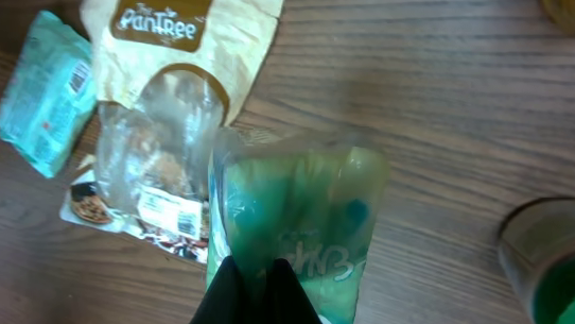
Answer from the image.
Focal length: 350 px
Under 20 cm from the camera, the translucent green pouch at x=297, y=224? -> Yes.
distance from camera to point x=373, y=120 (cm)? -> 23.2 cm.
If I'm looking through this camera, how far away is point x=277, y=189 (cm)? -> 9.0 cm.
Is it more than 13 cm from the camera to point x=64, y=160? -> Yes.
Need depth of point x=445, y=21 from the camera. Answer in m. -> 0.206 m.
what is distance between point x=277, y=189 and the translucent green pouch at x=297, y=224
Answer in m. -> 0.012 m.
